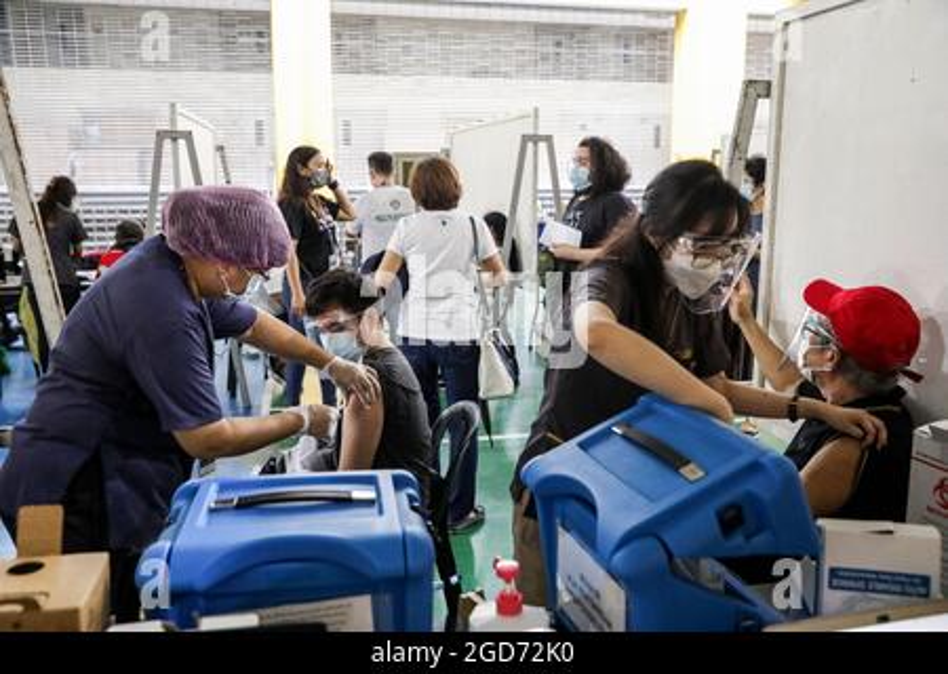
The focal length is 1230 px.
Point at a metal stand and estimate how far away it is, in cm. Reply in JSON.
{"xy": [736, 177], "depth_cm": 343.9}
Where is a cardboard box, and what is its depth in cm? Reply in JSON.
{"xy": [877, 565], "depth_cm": 200.2}
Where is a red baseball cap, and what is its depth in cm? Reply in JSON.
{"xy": [869, 325], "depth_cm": 240.2}
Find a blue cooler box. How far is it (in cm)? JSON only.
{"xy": [295, 552], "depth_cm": 175.7}
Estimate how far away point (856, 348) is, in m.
2.424
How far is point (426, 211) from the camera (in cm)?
434.4
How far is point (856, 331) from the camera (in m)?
2.416
